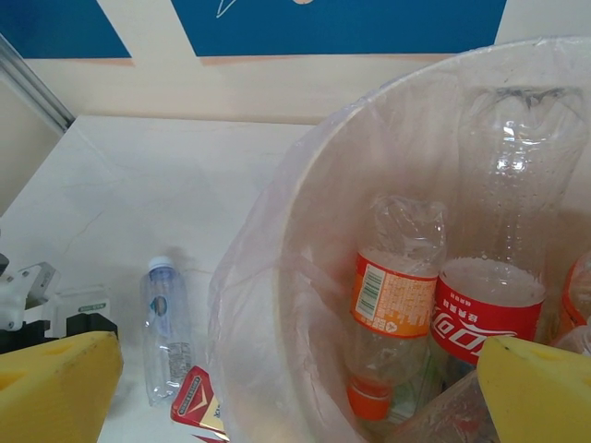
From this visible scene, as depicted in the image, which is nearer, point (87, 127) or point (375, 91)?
point (375, 91)

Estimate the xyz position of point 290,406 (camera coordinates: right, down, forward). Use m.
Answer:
(-0.001, 0.063, 0.124)

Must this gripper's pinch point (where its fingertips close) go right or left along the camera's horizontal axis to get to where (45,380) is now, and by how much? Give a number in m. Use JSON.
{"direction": "left", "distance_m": 0.049}

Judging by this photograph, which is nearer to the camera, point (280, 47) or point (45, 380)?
point (45, 380)

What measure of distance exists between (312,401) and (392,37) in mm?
459

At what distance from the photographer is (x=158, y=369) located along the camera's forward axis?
0.41 m

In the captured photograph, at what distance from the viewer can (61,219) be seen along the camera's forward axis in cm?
61.3

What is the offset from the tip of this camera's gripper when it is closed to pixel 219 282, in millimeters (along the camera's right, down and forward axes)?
(-33, -7, 61)

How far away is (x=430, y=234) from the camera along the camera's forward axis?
0.22 metres

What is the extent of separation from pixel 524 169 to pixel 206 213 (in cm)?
44.4

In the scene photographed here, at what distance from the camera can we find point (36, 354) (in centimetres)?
7.7

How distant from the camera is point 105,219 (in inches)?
23.36

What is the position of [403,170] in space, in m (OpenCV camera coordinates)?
(0.073, -0.034, 0.240)

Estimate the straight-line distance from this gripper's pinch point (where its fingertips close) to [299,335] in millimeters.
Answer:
57

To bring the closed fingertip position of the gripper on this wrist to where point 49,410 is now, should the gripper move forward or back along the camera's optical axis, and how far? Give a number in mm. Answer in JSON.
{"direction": "back", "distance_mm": 24}

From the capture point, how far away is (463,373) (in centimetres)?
23.1

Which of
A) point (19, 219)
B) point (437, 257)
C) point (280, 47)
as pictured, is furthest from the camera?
point (19, 219)

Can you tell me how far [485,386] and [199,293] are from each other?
43.7cm

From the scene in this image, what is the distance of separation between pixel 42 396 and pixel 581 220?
0.33 metres

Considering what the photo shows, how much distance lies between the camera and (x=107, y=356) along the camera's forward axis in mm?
89

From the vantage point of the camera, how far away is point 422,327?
0.754 ft

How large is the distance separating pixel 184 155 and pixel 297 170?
507 millimetres

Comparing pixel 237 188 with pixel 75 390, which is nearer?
pixel 75 390

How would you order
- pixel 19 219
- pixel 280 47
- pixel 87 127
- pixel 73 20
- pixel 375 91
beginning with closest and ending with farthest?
pixel 375 91
pixel 280 47
pixel 73 20
pixel 19 219
pixel 87 127

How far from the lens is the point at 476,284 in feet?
0.71

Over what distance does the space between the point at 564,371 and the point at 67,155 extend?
81.7cm

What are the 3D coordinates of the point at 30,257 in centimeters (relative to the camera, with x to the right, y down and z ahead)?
(-42.5, 5.8, 58.1)
